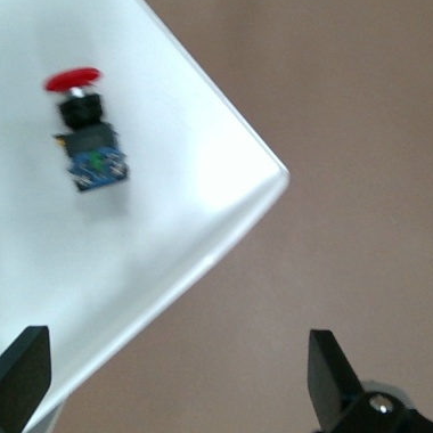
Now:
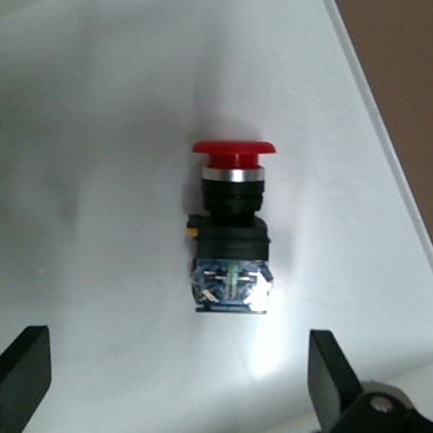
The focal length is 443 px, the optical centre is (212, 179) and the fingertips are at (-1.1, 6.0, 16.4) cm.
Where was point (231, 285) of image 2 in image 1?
[97, 168]
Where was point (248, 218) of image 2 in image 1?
[95, 120]
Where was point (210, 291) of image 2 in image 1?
[85, 177]
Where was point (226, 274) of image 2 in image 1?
[91, 161]
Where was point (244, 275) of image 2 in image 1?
[103, 158]
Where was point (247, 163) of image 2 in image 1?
[82, 84]
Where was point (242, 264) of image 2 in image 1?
[99, 151]
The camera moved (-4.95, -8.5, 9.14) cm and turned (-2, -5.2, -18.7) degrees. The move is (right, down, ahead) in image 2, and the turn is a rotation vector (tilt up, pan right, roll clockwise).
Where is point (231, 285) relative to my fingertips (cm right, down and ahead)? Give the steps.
In image 1: (97, 168)
Lens distortion: small
With the camera's turn undone = (97, 168) rotated by (2, 5.2, 18.7) degrees = (150, 124)
Parallax in y = 124 - 285 = -161 px
Pixels from centre = 124 - 179 = -55 px
Depth = (focal length · move down - pixels from centre · move ahead) / parallax = (443 · (-8.5) - (-55) · 9.14) / (-161) = (-3765.5 - (-502.7)) / (-161) = -3262.8 / (-161) = 20.3 cm
Right of the camera = (x - centre x) · depth / focal length = (231 - 212) · 20.3 / 443 = 0.9 cm
Down from the camera = (y - centre y) · depth / focal length = (285 - 179) · 20.3 / 443 = 4.9 cm
From the fingertips = (right, down, depth) - fingertips = (0.9, 4.9, 20.3) - (-1.1, 6.0, 16.4) = (2.0, -1.1, 3.9) cm
Would the fingertips close on that exact spot? no
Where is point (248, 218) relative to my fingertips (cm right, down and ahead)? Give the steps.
In image 1: (95, 120)
Lens distortion: small
With the camera's turn undone = (95, 120) rotated by (2, 5.2, 18.7) degrees = (163, 78)
Parallax in y = 78 - 218 = -140 px
Pixels from centre = 78 - 179 = -101 px
Depth = (focal length · move down - pixels from centre · move ahead) / parallax = (443 · (-8.5) - (-101) · 9.14) / (-140) = (-3765.5 - (-923.14)) / (-140) = -2842.36 / (-140) = 20.3 cm
Right of the camera = (x - centre x) · depth / focal length = (248 - 212) · 20.3 / 443 = 1.6 cm
Down from the camera = (y - centre y) · depth / focal length = (218 - 179) · 20.3 / 443 = 1.8 cm
From the fingertips = (right, down, depth) - fingertips = (1.6, 1.8, 20.3) - (-1.1, 6.0, 16.4) = (2.7, -4.2, 3.9) cm
Would the fingertips close on that exact spot? no
